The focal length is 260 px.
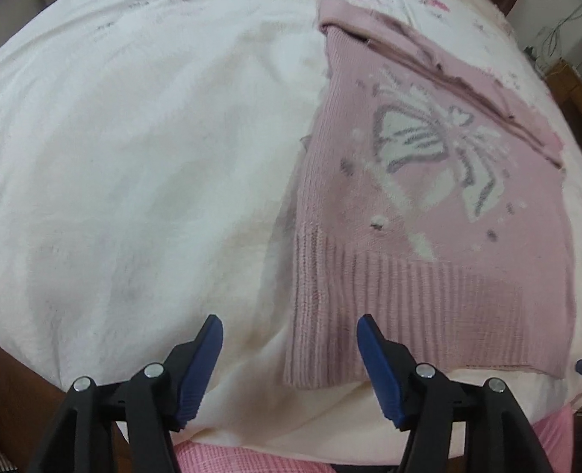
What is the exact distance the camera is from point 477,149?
0.734 ft

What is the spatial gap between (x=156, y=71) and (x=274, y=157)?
0.454ft

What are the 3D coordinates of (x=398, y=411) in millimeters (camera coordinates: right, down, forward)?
(32, 51, 60)

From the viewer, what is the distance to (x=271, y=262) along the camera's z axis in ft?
0.454

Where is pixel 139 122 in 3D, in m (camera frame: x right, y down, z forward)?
(-0.105, -0.082, 0.149)

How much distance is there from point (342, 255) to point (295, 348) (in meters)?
0.058

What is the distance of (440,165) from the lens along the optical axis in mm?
195

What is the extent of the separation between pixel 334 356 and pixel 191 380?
75 mm

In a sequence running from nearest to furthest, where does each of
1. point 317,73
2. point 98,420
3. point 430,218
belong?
point 98,420 < point 430,218 < point 317,73

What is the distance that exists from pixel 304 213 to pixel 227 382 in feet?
0.321

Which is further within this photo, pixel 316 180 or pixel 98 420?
pixel 316 180

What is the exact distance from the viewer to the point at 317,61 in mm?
214

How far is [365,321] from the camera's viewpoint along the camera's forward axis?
104mm

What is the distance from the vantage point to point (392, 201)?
0.550 feet

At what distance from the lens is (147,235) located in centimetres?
13.1

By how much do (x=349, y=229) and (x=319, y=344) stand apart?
0.068 m

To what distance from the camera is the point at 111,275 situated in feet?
0.399

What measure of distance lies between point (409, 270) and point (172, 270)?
0.141 meters

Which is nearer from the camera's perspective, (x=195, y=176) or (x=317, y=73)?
(x=195, y=176)

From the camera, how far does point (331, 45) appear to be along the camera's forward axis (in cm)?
23.5

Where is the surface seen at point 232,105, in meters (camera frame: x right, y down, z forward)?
(-0.041, -0.095, 0.168)

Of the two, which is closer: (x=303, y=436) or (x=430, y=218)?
(x=303, y=436)

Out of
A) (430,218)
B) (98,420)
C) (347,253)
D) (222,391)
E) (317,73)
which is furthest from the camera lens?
(317,73)
